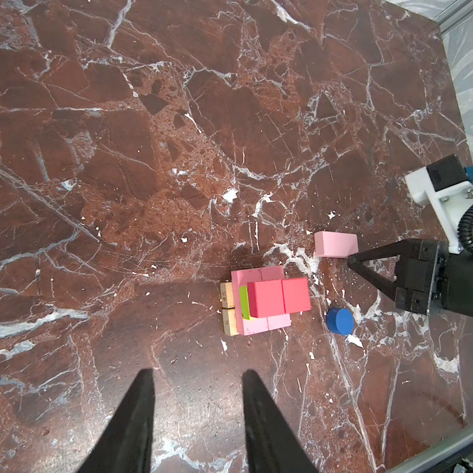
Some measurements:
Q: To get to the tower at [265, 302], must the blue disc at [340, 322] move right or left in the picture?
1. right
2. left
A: 2. left
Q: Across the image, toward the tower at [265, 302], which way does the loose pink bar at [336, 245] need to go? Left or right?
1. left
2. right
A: 1. left
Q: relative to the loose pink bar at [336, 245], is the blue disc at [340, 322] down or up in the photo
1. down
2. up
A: 1. down
